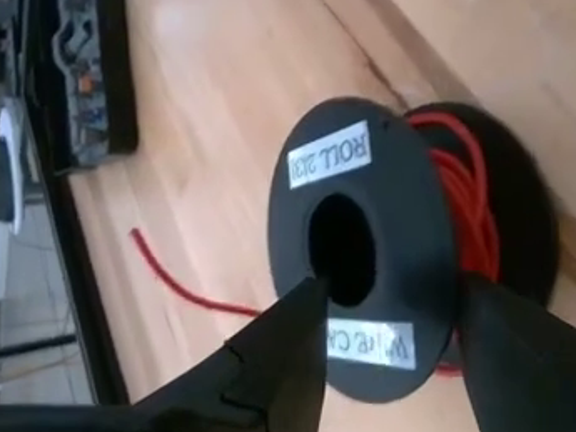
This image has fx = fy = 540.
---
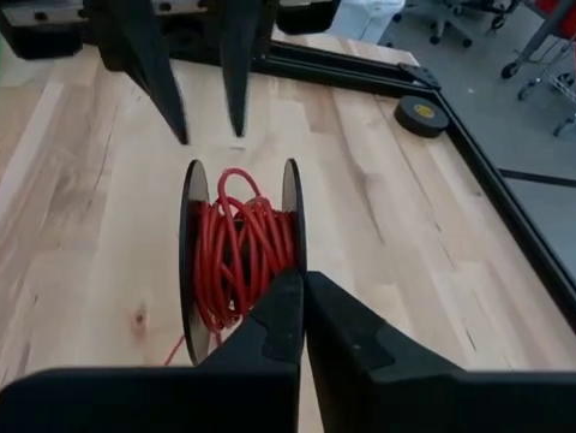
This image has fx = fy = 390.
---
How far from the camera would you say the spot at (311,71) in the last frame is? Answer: 0.570 metres from the camera.
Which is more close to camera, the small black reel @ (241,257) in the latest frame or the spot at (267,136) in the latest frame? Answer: That's the small black reel @ (241,257) in the latest frame.
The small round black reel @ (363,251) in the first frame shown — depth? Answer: Close to 0.125 metres.
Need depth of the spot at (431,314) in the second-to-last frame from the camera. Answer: Approximately 0.103 metres.
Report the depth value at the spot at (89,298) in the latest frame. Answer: 0.275 metres from the camera.
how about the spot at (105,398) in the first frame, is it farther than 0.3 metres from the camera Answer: yes
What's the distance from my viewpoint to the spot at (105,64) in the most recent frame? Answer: 0.205 metres or so.
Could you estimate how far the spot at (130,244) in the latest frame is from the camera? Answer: It's 0.314 metres away.
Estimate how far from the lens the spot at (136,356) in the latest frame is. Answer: 0.259 metres, roughly.
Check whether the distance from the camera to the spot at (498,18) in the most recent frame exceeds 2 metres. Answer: yes
